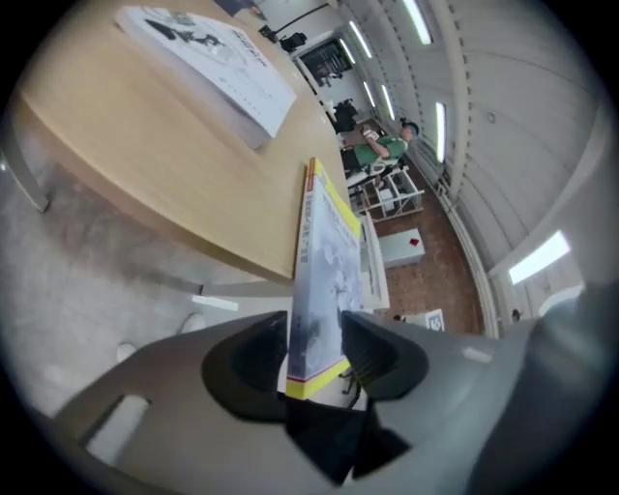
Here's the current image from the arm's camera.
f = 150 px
Input: Can you estimate how far the point at (x=233, y=150) is from the point at (x=418, y=230)? Use feet.
Output: 12.9
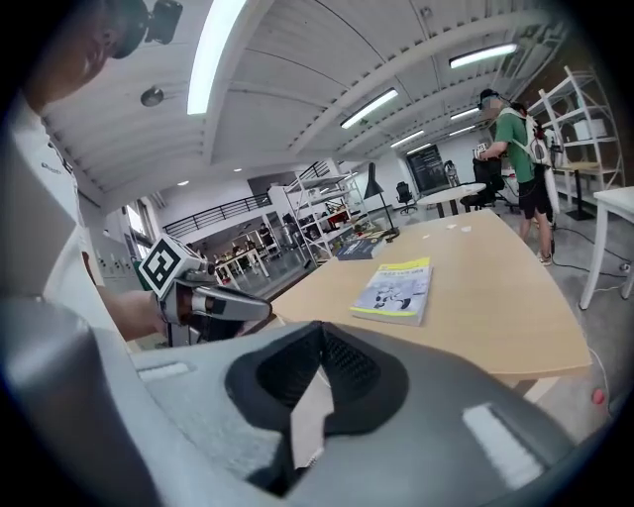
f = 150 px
Input: Can you estimate how far the point at (x=337, y=228) is from the point at (x=447, y=333)? Use feet.
Output: 11.8
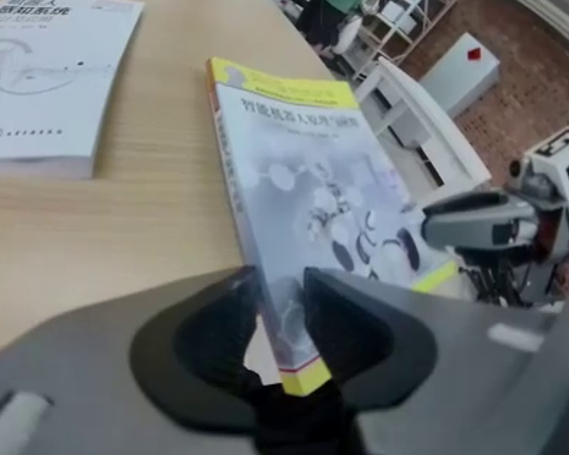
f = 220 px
Input: Can you estimate how far the point at (x=90, y=48) is from the point at (x=192, y=210)? Use feet.
Output: 0.5
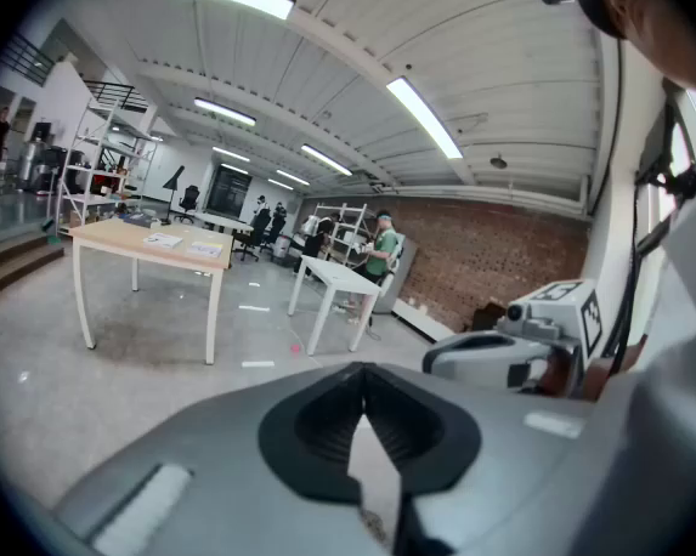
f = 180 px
Input: Can you estimate how far the point at (x=276, y=288) is from the point at (x=428, y=259)? Use feet.
Output: 9.0
